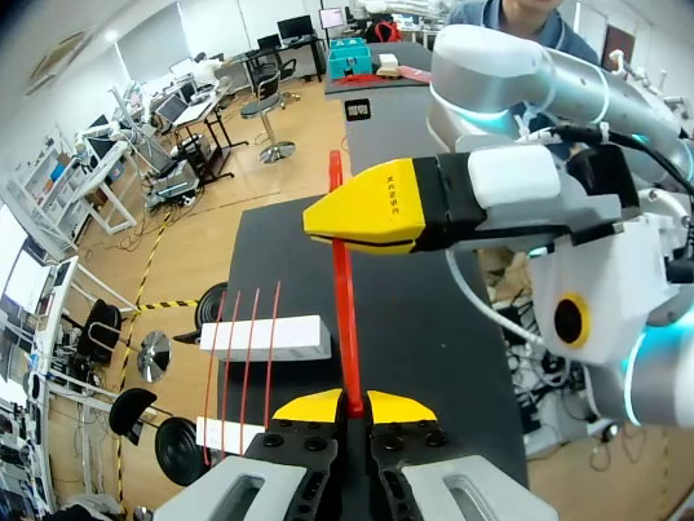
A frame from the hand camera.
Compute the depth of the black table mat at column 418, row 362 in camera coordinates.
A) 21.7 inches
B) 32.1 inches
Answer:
A) 21.7 inches
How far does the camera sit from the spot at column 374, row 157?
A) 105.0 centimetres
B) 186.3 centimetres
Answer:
B) 186.3 centimetres
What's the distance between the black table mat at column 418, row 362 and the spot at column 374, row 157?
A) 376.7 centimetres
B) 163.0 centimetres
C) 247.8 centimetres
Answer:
B) 163.0 centimetres
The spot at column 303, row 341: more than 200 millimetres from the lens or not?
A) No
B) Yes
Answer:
B) Yes
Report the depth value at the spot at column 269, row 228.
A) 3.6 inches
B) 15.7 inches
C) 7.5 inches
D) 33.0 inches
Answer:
D) 33.0 inches
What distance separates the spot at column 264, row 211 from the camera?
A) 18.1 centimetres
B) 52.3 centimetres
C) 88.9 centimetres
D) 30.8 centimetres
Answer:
C) 88.9 centimetres
